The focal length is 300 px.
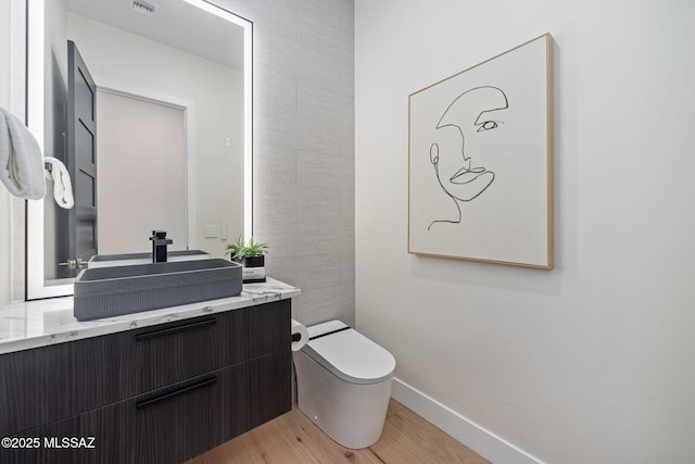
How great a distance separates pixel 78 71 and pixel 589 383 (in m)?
2.33

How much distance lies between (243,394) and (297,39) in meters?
1.89

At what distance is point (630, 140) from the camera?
99 centimetres

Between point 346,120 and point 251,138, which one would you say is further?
point 346,120

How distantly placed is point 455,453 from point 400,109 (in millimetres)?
1847

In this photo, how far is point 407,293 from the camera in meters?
1.76

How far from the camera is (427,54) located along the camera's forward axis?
1.61 metres

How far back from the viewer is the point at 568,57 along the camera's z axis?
112 centimetres

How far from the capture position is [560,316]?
3.82 ft

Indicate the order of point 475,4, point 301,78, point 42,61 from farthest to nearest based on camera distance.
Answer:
point 301,78 → point 475,4 → point 42,61

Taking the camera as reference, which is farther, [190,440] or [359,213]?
[359,213]

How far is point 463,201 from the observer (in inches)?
56.6

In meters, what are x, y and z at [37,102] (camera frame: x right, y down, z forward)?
(-1.17, -0.49, 1.12)

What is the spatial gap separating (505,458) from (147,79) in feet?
7.69

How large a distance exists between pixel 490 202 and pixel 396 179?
62 centimetres

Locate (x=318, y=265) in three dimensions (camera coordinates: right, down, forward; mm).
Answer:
(-185, 217, 1912)

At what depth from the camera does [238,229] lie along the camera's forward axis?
1.61 m

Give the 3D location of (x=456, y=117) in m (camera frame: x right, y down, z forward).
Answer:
(0.53, -0.56, 1.45)

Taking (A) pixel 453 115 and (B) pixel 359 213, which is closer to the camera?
(A) pixel 453 115

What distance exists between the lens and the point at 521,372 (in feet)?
4.21

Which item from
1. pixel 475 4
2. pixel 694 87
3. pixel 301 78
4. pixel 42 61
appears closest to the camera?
pixel 694 87

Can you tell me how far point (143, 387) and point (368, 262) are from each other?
1389 mm

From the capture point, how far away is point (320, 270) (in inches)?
75.7
